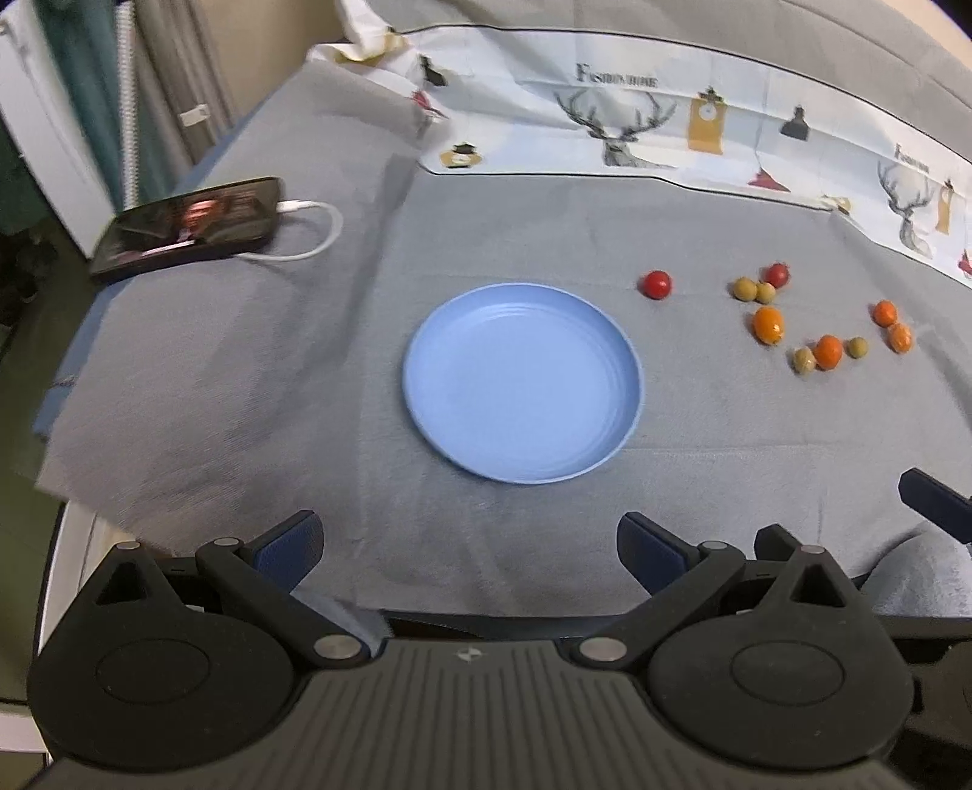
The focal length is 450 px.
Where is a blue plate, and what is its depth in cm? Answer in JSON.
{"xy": [521, 382], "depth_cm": 37.6}
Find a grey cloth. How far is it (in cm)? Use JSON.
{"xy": [237, 396], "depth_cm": 24.2}
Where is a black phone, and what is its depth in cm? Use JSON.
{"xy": [214, 223], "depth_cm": 25.8}
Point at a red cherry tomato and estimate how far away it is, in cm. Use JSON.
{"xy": [656, 286], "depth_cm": 42.1}
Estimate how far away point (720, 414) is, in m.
0.362
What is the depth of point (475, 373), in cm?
38.0
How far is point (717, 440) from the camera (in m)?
0.350
